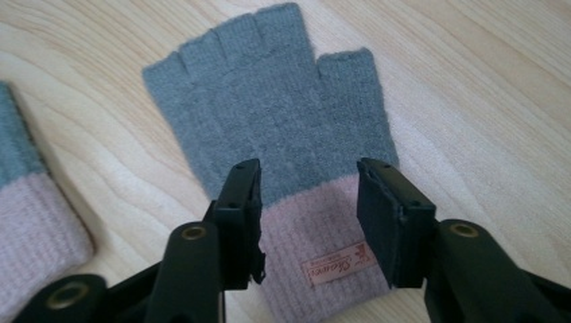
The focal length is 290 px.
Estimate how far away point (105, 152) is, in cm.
15.8
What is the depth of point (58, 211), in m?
0.145
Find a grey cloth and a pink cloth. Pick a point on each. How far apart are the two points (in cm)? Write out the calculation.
Grey cloth: pixel (252, 104), depth ~ 14.8 cm
Pink cloth: pixel (46, 246), depth ~ 13.9 cm
Offset in the image plane ~ 12.1 cm
Depth offset = 14.8 - 13.9 = 0.9 cm
Total distance = sqrt(offset in the image plane**2 + depth offset**2) = sqrt(12.1**2 + 0.9**2) = 12.1 cm
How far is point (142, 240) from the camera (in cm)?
15.0
